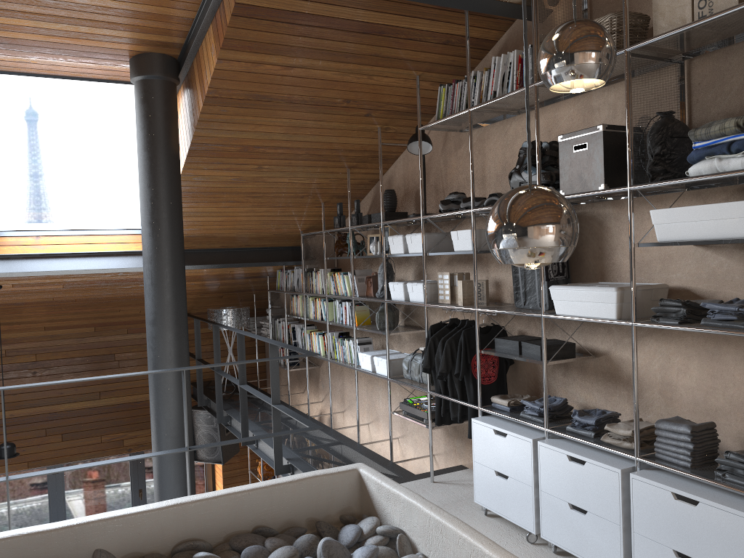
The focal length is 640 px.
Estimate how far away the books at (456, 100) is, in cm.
408.1
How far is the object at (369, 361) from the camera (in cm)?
520.1
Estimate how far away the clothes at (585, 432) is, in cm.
317.9
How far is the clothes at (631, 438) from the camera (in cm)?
292.9
